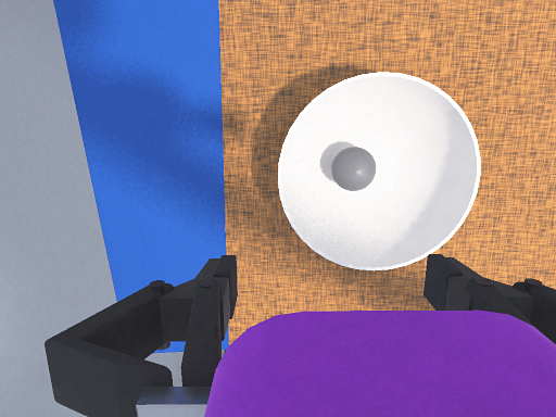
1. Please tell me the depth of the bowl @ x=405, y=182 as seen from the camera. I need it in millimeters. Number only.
377
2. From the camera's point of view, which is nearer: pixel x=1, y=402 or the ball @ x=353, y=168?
ball @ x=353, y=168
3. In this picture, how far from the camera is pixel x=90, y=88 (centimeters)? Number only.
38.0
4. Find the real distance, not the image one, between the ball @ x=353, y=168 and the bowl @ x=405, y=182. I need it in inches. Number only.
2.9
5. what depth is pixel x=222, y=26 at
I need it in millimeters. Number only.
358
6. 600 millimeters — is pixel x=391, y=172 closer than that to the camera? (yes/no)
yes
